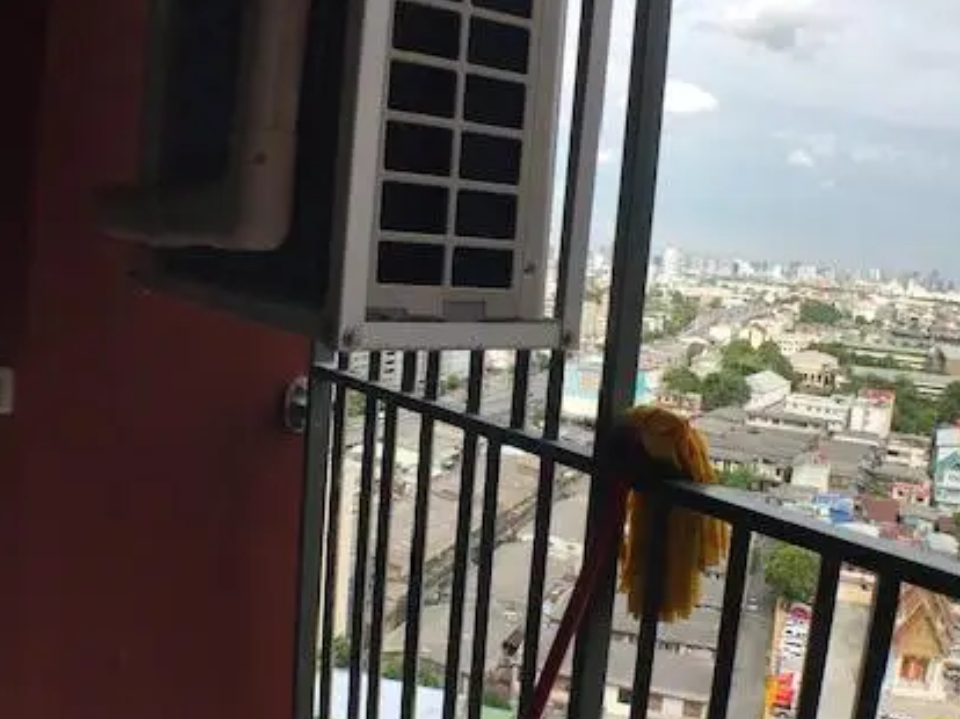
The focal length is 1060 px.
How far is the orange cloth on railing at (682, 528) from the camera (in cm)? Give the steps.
Edge pixels: (672, 410), (667, 622)
Physical size ~ 27.3 cm
Size in the image = sqrt((672 - 667)**2 + (622 - 410)**2) = 212 px
Distance from the camera = focal length * physical size / size in the image = 1060 * 27.3 / 212 = 136.5 cm
